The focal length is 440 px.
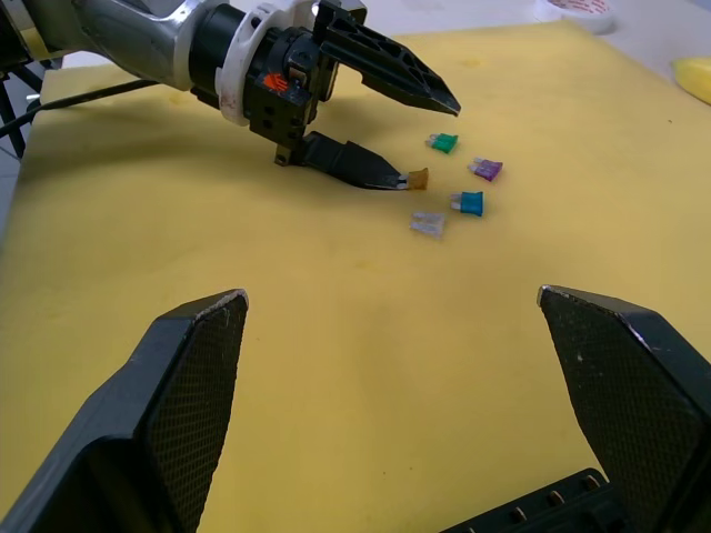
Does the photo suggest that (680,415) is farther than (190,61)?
No

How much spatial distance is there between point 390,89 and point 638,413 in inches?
8.09

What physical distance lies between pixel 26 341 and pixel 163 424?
167 millimetres

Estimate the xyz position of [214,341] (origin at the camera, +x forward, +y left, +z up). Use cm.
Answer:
(8.1, 2.6, -1.5)

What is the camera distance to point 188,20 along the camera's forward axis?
0.759 ft

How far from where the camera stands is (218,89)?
0.243 meters

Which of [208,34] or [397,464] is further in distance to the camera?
[208,34]

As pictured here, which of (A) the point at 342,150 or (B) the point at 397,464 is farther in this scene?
(A) the point at 342,150

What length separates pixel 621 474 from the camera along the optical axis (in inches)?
2.91

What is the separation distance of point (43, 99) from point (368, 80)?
0.801 ft

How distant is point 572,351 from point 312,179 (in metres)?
0.204

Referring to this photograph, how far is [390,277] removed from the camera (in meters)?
0.220

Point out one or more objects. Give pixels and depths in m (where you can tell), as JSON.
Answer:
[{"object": "orange fuse", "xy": [419, 179], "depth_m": 0.274}, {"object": "black fuse box", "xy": [522, 518]}]

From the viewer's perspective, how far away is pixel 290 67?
0.231 metres

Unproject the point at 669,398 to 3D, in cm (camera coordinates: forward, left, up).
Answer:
(6.2, -4.6, -2.0)

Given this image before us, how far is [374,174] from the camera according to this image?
27.1cm

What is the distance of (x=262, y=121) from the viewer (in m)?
0.254

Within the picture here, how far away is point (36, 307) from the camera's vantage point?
0.642 feet
